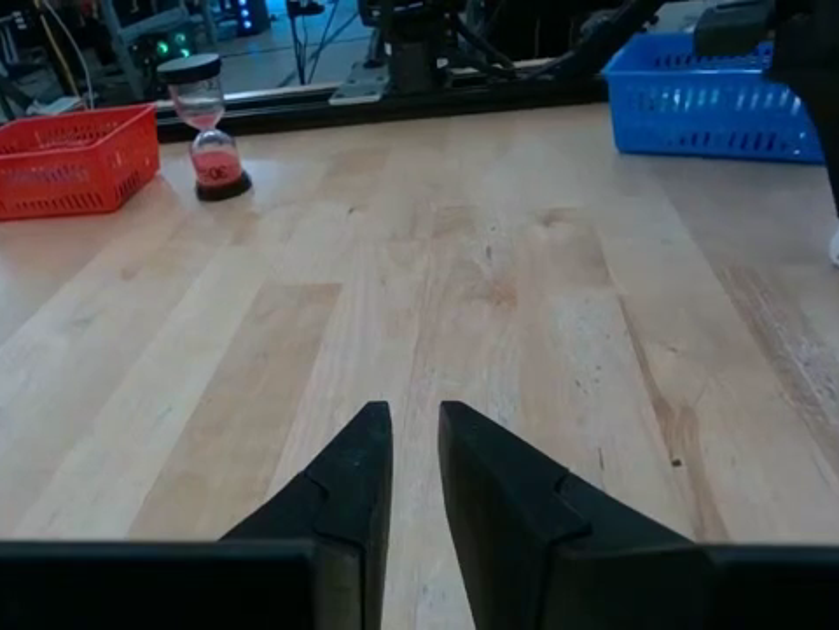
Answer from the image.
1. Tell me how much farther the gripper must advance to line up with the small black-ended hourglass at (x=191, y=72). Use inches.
The approach-axis offset between the TCP and the small black-ended hourglass at (x=191, y=72) is 13.1 inches.
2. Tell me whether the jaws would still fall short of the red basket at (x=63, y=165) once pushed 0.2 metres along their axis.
Yes
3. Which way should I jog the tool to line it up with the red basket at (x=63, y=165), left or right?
Relative to the end effector, the red basket at (x=63, y=165) falls on the left.
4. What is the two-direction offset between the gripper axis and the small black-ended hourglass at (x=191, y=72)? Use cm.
To center the small black-ended hourglass at (x=191, y=72) on the tool axis, the gripper moves 12.8 centimetres left and 8.4 centimetres up.
